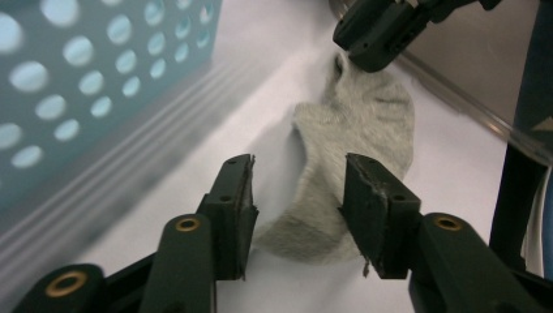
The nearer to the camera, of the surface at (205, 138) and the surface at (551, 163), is the surface at (205, 138).
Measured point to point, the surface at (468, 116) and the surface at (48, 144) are 0.257 m apart.
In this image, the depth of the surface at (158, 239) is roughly 0.118 m.
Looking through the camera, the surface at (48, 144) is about 0.102 m away.
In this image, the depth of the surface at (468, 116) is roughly 0.214 m.
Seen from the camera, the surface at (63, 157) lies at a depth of 0.114 m.
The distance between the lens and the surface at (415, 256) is 0.071 m.
